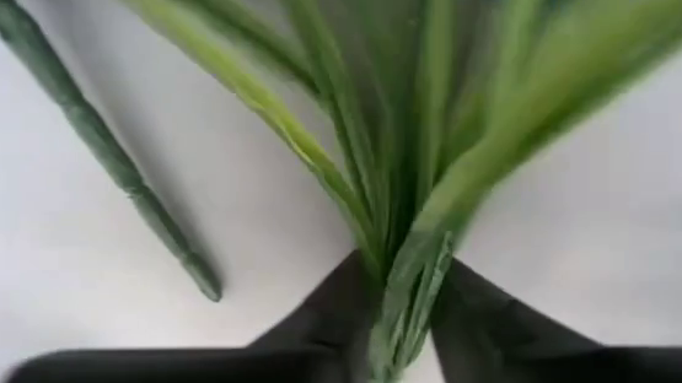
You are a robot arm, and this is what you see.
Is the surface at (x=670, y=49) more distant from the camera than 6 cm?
yes
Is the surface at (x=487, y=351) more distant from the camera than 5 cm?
yes
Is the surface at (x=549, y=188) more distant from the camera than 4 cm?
yes
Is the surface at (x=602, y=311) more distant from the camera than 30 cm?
no
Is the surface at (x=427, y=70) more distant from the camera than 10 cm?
no
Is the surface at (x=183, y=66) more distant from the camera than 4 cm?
yes
